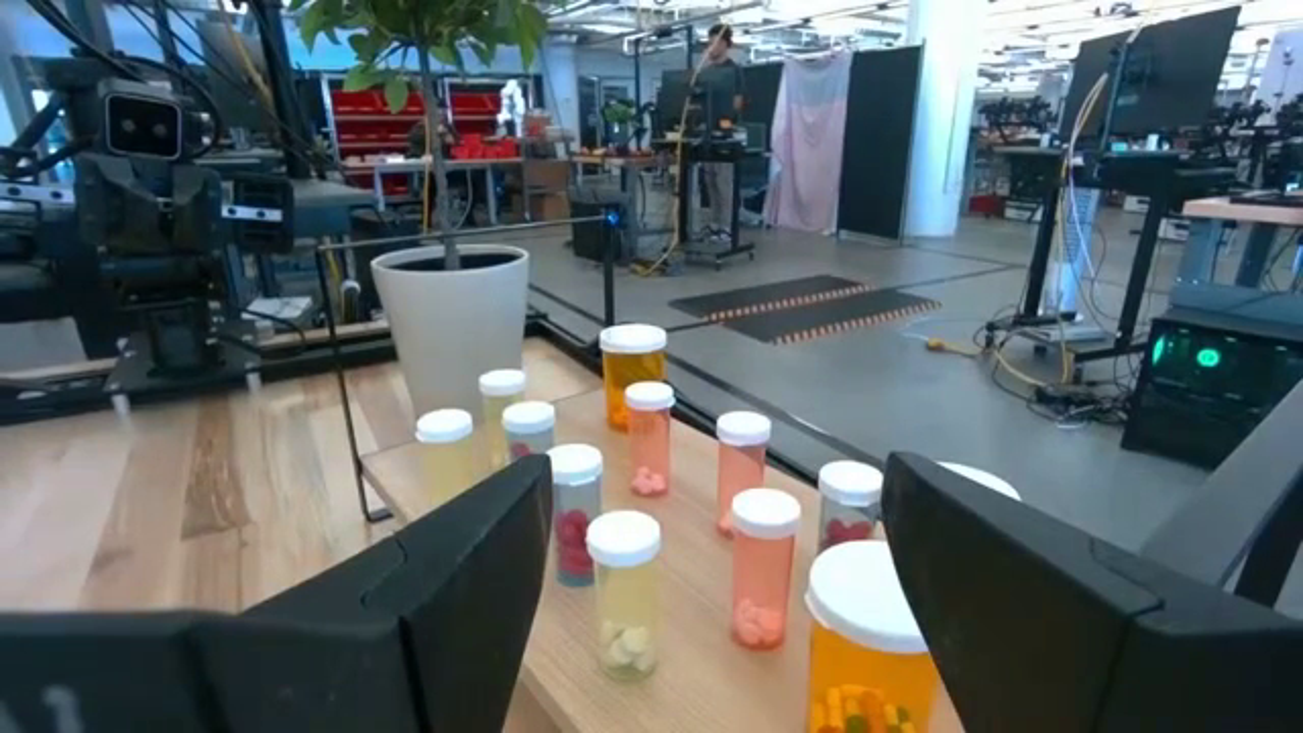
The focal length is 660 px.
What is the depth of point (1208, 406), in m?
2.682
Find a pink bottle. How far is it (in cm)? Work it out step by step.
Location: (766, 510)
Edge pixels: (765, 489), (765, 648)
Size in pixels = 648 - 489 = 159 px
Physical size ≈ 6.3 cm
Depth = focal length × physical size / size in pixels = 660 × 6.3 / 159 = 26.2 cm
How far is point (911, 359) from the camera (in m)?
3.671
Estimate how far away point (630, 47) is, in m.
4.941
